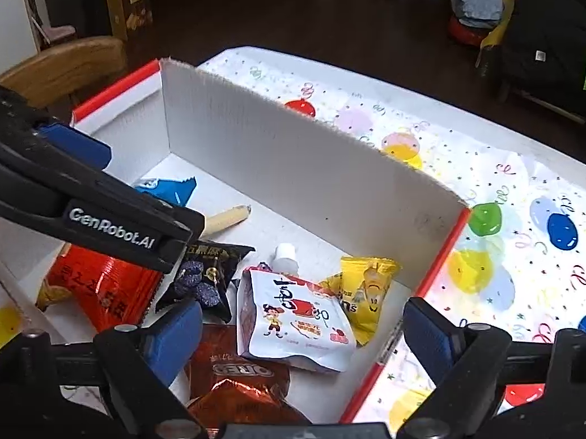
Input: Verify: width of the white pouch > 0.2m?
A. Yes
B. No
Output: B
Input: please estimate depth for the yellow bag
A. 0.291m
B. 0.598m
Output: A
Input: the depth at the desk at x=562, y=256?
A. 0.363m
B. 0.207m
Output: A
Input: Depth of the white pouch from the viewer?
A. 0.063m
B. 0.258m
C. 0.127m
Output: B
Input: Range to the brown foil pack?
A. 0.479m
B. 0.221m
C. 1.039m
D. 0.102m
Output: B
